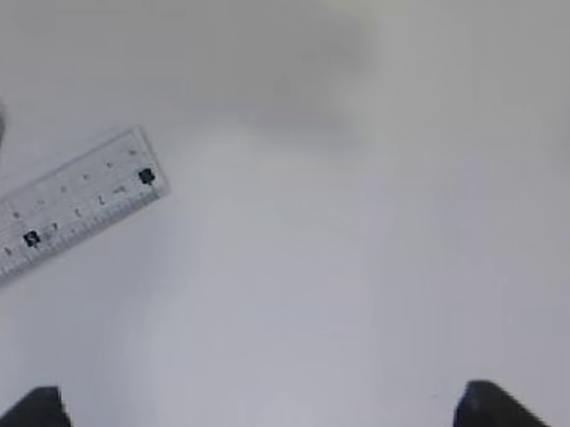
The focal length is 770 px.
Operator: Let me know the depth of pixel (424, 170). In cm, please. Tell me briefly.
Robot: The range from the camera to pixel (424, 170) is 31.3 cm.
Operator: How far does pixel (173, 46) lie from the point of view of this shot? In cm, please. Tell me briefly.
Robot: Looking through the camera, pixel (173, 46) is about 30.5 cm away.
Operator: What depth would a depth sensor at the camera report for pixel (247, 212)? In cm, please. Tell me briefly.
Robot: The camera is separated from pixel (247, 212) by 30.8 cm.
